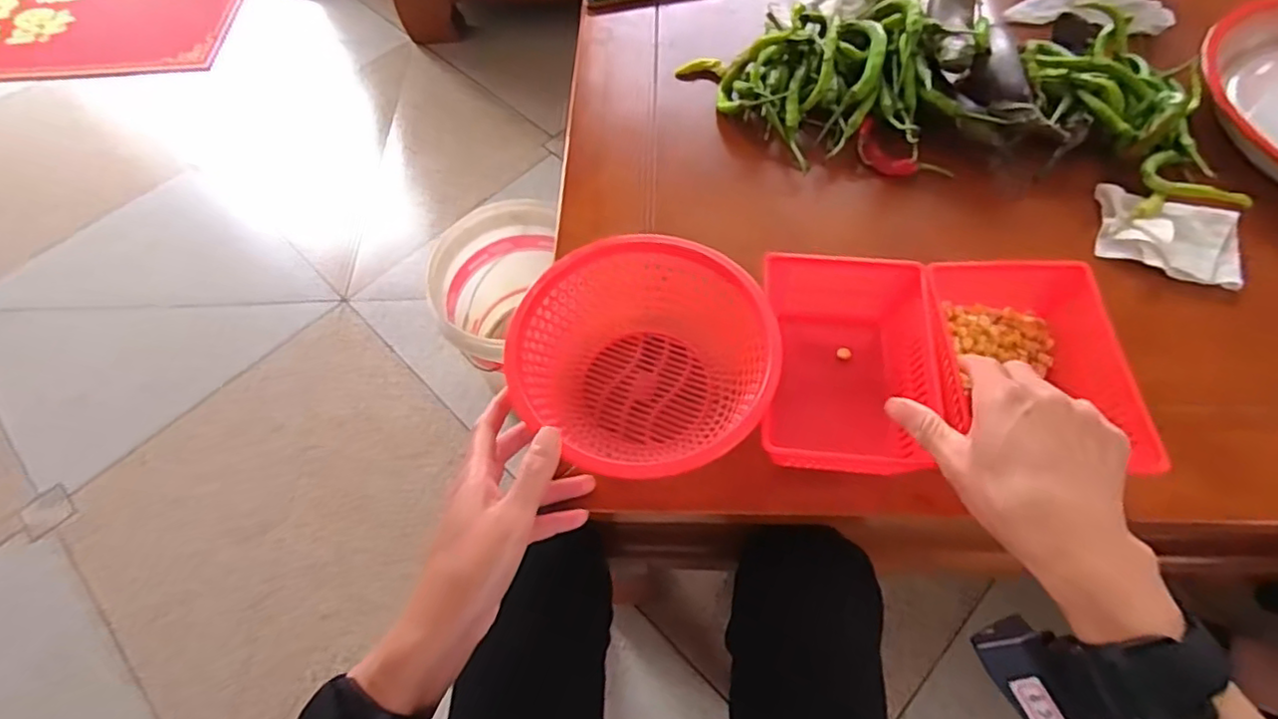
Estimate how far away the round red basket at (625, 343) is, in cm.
45.1
